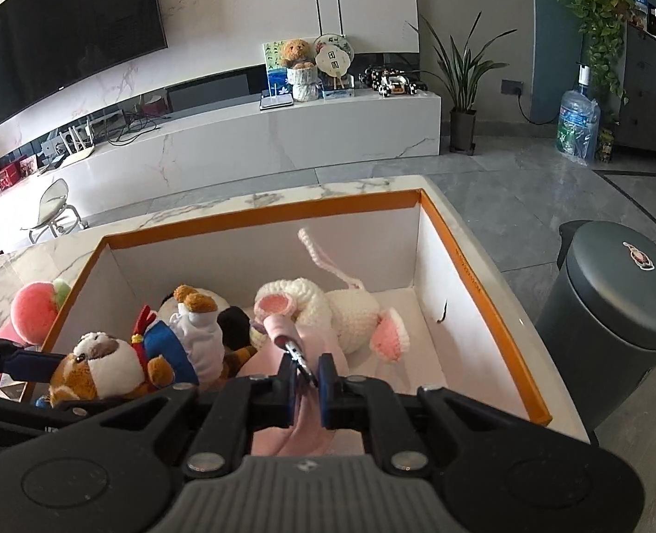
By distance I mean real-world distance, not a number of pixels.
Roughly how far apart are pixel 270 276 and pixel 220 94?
62.68 inches

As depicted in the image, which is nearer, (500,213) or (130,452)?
(130,452)

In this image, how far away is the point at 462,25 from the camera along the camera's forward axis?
140.6 cm

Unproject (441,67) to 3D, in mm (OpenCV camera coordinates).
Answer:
(567, -975, 1433)

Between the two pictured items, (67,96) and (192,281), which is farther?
(67,96)

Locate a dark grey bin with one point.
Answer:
(616,320)

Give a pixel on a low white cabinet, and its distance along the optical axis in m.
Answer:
(269, 139), 1.454 m

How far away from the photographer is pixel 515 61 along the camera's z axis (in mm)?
1550

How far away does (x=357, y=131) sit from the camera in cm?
148.8

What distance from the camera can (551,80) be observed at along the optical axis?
5.262ft

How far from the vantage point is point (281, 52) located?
54.05 inches

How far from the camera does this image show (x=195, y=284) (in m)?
0.313

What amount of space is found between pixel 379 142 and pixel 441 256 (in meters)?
1.412

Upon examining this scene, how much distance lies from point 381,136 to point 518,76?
1044 mm

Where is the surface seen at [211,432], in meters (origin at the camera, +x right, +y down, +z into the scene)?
(-0.024, 0.034, 0.063)

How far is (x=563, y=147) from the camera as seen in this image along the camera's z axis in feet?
5.380

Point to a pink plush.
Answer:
(306,431)

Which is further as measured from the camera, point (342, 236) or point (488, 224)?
point (488, 224)

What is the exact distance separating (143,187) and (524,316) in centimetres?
164.8

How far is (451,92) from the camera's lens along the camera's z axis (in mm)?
1501
